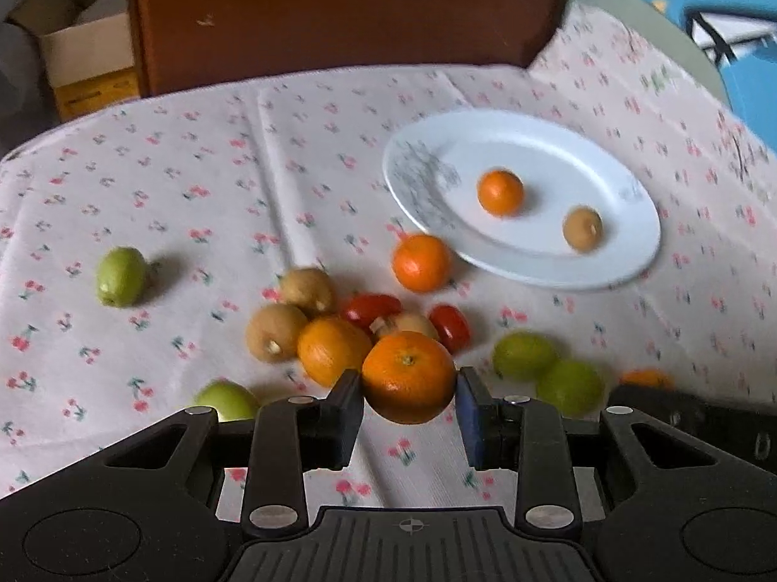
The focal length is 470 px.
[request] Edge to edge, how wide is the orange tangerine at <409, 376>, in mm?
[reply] About 30 millimetres
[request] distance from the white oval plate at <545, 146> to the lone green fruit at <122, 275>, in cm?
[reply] About 32.7 centimetres
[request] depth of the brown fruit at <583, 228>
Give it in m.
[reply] About 0.278 metres
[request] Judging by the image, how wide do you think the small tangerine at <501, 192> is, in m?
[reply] About 0.031 metres
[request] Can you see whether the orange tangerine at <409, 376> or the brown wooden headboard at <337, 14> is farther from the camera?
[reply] The brown wooden headboard
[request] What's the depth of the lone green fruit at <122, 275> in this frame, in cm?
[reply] About 21.1 centimetres
